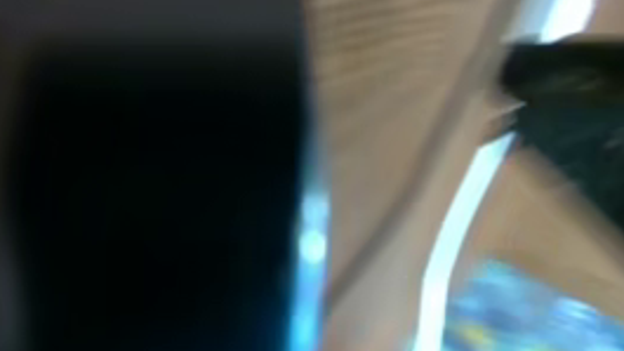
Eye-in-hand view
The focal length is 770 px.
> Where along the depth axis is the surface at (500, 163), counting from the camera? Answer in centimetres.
71.9 centimetres.
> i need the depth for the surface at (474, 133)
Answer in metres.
0.573 metres.
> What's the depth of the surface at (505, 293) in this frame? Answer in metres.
1.061 metres.
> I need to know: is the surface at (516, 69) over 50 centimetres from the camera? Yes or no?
No.
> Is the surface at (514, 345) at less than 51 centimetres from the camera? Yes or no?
No.
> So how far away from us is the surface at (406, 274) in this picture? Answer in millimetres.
608 millimetres.
